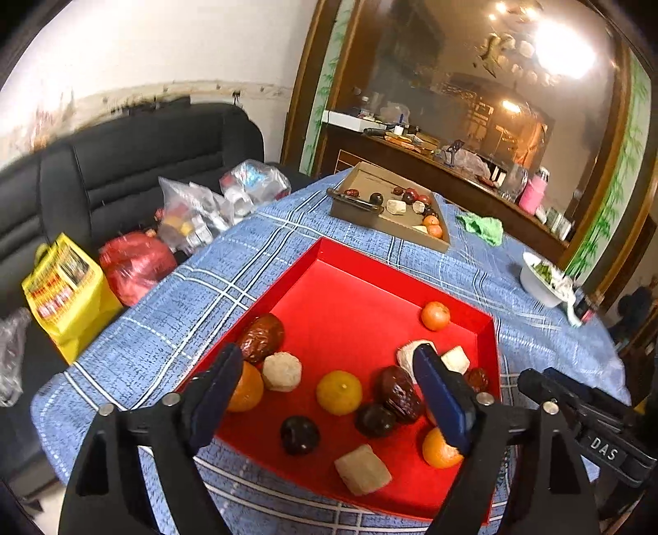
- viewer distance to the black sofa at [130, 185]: 65.4 cm
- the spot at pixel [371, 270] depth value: 29.1 cm
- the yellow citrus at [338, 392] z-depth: 16.0 cm
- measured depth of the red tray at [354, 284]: 29.2 cm
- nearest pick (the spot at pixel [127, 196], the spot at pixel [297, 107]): the spot at pixel [127, 196]
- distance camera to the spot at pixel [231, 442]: 13.4 cm
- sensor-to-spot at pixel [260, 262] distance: 27.6 cm
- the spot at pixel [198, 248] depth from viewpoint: 68.8 cm
